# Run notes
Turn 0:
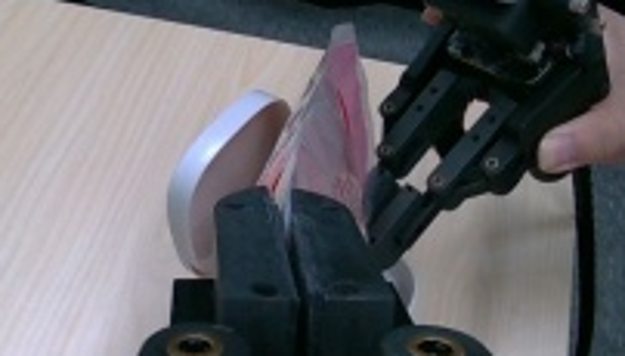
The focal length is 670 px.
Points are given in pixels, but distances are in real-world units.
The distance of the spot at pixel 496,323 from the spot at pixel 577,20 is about two hundred forty-seven millimetres.
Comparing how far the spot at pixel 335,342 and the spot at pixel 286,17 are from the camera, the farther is the spot at pixel 286,17.
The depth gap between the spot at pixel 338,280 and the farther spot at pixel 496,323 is three hundred thirty-five millimetres.
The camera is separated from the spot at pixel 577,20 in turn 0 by two hundred twenty-one millimetres.
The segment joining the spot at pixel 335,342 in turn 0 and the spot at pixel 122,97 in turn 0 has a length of four hundred seventy-two millimetres.
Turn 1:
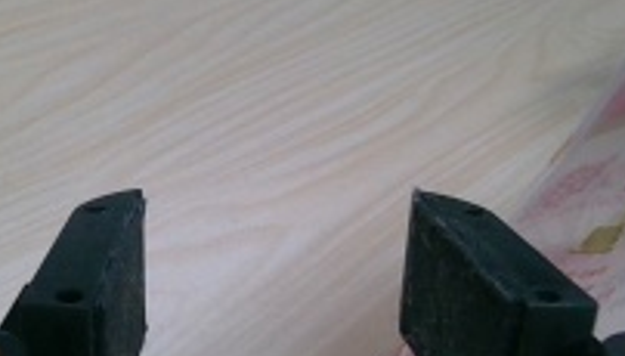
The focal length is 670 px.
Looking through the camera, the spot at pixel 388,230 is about two hundred ninety-nine millimetres away.
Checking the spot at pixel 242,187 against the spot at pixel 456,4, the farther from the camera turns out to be the spot at pixel 456,4.
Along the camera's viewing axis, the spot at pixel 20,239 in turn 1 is two hundred forty-four millimetres out.
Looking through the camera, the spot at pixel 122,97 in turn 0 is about five hundred twenty-two millimetres away.
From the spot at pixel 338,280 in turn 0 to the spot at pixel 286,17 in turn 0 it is one thousand three hundred fifty-four millimetres.
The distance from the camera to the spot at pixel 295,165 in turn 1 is three hundred eleven millimetres.
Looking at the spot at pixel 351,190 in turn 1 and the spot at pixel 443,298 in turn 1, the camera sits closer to the spot at pixel 443,298 in turn 1.
